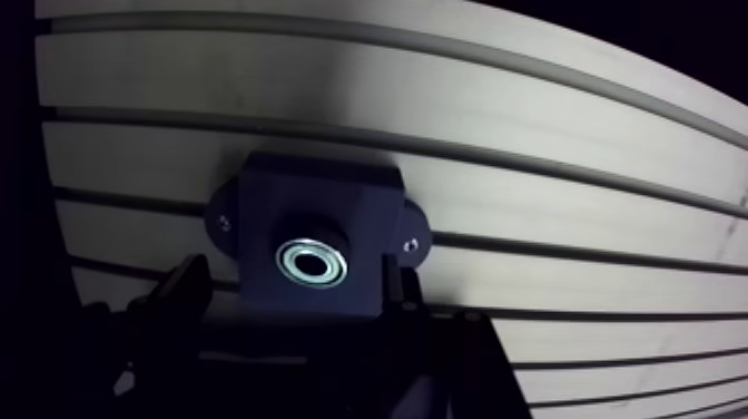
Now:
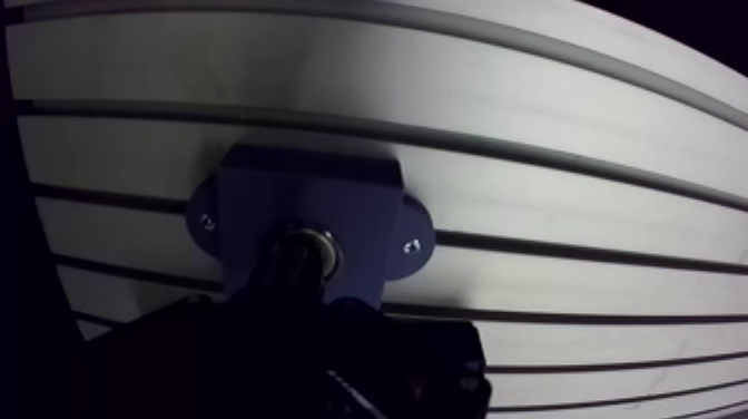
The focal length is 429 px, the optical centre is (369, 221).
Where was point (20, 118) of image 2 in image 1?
[45, 124]
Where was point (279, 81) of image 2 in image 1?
[294, 96]
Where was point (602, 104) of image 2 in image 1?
[581, 116]
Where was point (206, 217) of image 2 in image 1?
[223, 219]
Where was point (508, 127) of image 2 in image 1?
[496, 138]
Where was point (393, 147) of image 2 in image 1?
[394, 156]
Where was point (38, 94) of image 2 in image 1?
[64, 101]
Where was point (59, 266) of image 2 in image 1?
[74, 268]
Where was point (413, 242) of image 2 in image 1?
[411, 241]
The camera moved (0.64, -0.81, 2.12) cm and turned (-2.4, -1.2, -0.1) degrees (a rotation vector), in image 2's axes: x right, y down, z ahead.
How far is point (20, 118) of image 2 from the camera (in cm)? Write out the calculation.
Same point in image 1: (45, 124)
Lens distortion: too large to triangulate
Depth ≈ 16.8 cm
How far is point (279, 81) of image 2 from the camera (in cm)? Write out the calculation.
Same point in image 1: (294, 96)
Lens distortion: small
With the camera's turn undone = (294, 96) rotated by (2.4, 1.2, 0.1) degrees = (303, 77)
Parallax in x = 303 - 279 = 24 px
Pixels from centre = 303 - 369 = -66 px
Depth = (focal length · move right - pixels from centre · move ahead) / parallax = (429 · 0.64 - (-66) · 2.12) / 24 = (274.56 - (-139.92)) / 24 = 414.48 / 24 = 17.3 cm
